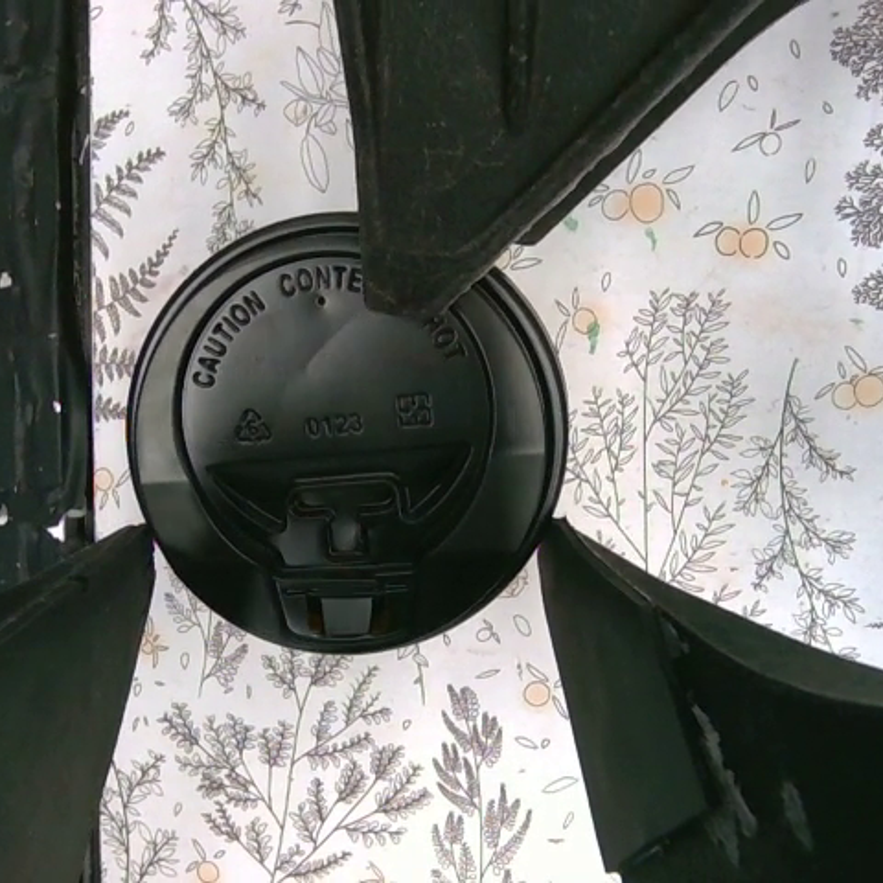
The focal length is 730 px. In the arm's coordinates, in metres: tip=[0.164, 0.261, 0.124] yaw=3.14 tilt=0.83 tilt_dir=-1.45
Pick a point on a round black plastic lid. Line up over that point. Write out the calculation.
Round black plastic lid: at (346, 468)
Going straight down, the gripper lands at: (347, 542)
Error right in the image ≈ 0.001 m
Error up in the image ≈ 0.016 m
Image right, in the arm's axes = (cos(yaw), sin(yaw)) = (cos(3.14), sin(3.14)) = (-1.000, 0.002)
Image up, in the arm's axes = (-sin(yaw), cos(yaw)) = (-0.002, -1.000)
Move = error right × image right + error up × image up = 0.001 × (-1.000, 0.002) + 0.016 × (-0.002, -1.000) = (-0.001, -0.016) m
New position = tip + move = (0.164, 0.261) + (-0.001, -0.016) = (0.163, 0.245) m
Length of the move = √((-0.001)² + (-0.016)²) = 0.016 m
Lined up already (within 0.02 m)? 0.016 < 0.02, so yes
